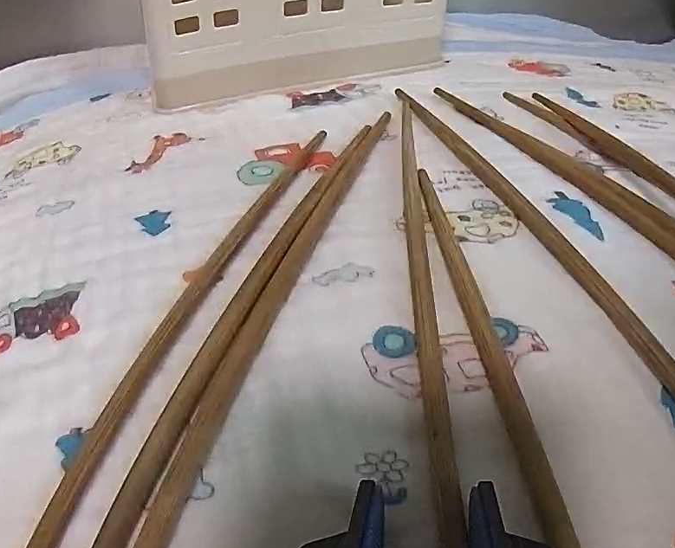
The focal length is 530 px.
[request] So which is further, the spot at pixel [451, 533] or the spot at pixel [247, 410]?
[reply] The spot at pixel [247, 410], it's more distant.
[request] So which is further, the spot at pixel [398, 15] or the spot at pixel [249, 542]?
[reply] The spot at pixel [398, 15], it's more distant.
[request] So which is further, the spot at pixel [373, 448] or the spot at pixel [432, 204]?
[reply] The spot at pixel [432, 204], it's more distant.
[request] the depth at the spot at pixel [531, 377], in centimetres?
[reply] The depth is 14.9 centimeters.
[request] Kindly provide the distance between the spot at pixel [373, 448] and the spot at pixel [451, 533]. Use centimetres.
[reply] 3.1 centimeters
